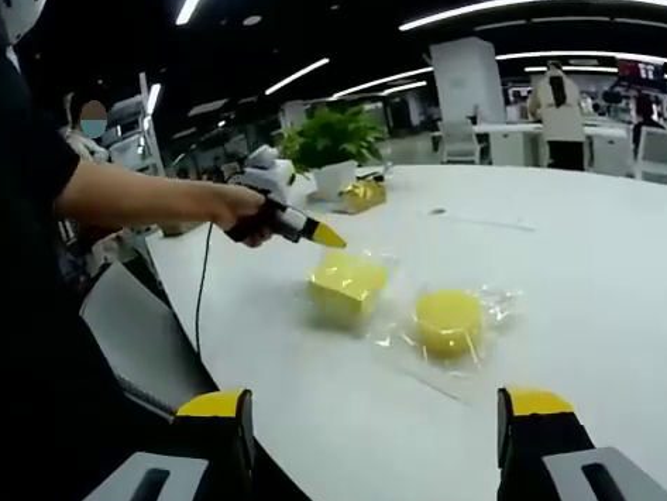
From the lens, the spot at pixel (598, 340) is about 8.4 inches away.
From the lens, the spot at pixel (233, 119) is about 203.5 inches away.
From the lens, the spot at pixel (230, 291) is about 22.9 inches away.
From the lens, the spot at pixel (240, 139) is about 208.6 inches away.
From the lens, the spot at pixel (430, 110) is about 197.3 inches away.
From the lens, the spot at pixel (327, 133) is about 36.0 inches away.
